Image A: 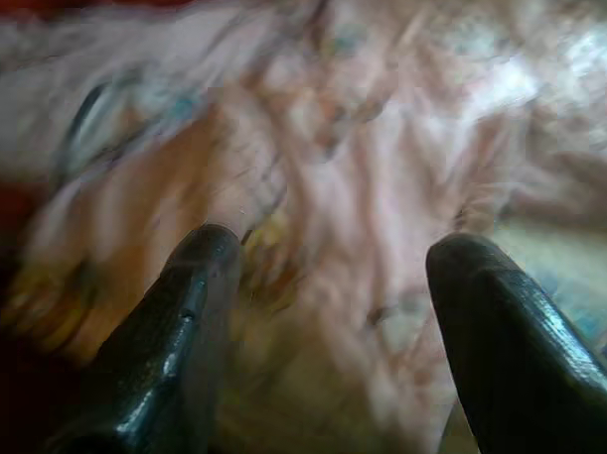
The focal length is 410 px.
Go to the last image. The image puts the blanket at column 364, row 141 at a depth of 44 cm.
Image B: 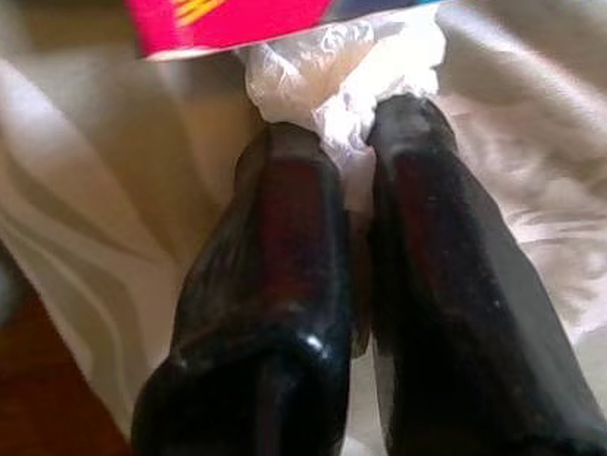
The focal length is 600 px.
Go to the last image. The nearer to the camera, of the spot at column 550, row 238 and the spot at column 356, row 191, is the spot at column 356, row 191.
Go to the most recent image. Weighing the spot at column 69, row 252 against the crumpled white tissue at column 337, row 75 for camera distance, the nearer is the crumpled white tissue at column 337, row 75.
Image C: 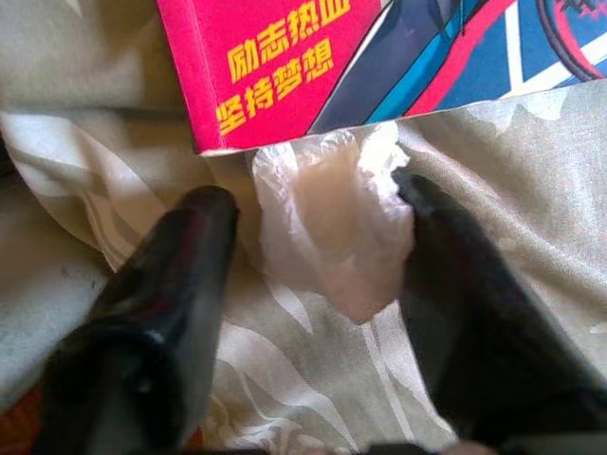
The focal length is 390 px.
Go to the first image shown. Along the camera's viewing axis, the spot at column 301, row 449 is 41 cm out.
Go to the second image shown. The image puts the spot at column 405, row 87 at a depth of 8 cm.
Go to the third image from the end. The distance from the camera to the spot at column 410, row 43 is 76 cm.
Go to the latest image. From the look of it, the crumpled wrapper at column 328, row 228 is 8 cm from the camera.
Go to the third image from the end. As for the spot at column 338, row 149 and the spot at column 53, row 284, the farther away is the spot at column 338, row 149.
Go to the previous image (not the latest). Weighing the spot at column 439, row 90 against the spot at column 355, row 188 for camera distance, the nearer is the spot at column 355, row 188.
